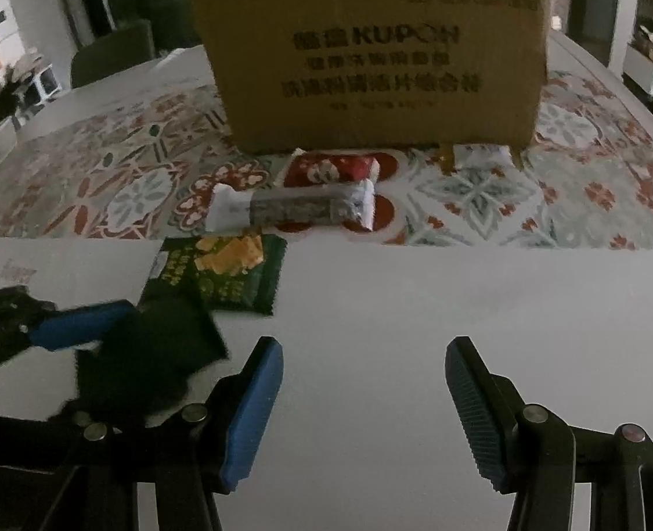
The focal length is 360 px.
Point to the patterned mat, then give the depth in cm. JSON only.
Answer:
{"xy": [562, 196], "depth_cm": 19.2}

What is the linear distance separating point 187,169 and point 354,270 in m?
0.192

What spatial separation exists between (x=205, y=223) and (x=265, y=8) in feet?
0.483

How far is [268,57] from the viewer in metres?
0.205

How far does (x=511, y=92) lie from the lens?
0.624ft

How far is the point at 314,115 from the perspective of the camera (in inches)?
9.31

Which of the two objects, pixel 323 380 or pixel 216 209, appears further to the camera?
pixel 216 209

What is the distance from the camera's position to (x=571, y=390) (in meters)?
0.122

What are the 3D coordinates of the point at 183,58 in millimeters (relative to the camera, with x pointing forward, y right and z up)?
(595, -301, 408)

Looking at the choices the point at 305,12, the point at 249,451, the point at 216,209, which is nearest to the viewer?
the point at 249,451

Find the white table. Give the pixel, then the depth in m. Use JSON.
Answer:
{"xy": [533, 312], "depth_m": 0.150}

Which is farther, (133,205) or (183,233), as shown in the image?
(133,205)

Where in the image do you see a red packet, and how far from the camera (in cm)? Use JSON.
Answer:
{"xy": [330, 170], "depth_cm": 21.9}

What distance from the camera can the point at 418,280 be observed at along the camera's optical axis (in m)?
0.176

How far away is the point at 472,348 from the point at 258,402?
66 millimetres

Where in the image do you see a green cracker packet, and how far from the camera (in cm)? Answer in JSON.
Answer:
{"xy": [220, 275], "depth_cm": 19.0}

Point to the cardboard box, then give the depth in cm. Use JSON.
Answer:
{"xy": [376, 51], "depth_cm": 19.0}

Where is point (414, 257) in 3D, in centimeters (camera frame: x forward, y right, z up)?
(18.6, 4.7, 0.4)

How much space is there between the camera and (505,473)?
6.0 centimetres

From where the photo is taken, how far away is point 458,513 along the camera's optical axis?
0.105 m

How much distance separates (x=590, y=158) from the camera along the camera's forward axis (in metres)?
0.211

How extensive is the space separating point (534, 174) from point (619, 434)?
0.655 feet
